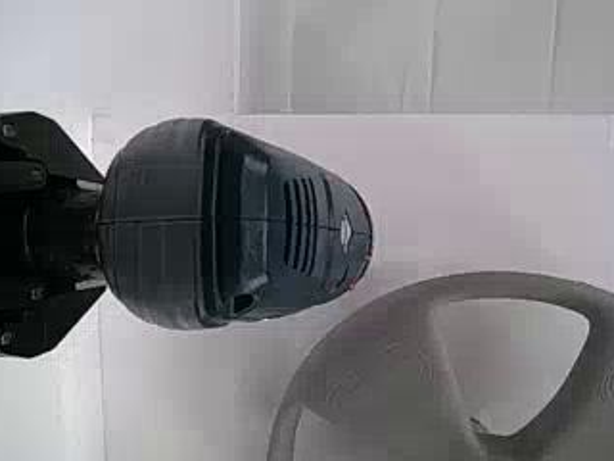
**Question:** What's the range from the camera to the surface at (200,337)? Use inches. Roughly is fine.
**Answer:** about 13 inches

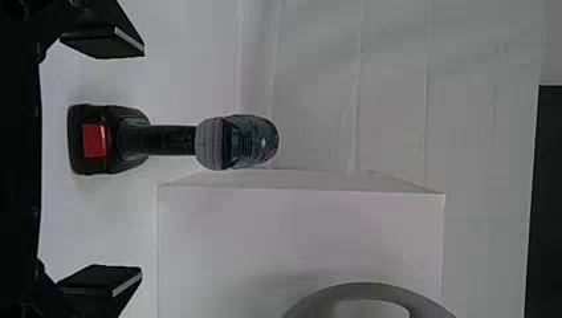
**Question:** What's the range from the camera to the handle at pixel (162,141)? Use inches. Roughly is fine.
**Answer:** about 10 inches

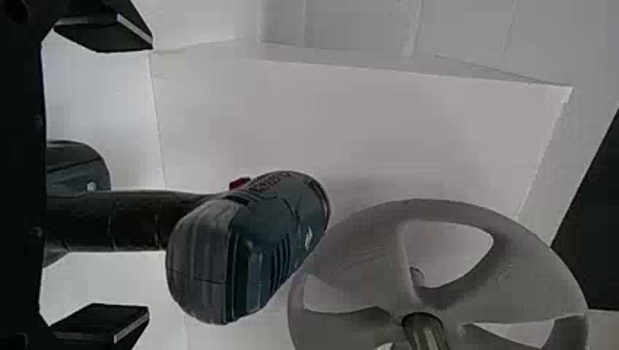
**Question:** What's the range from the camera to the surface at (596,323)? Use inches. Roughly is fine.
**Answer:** about 50 inches

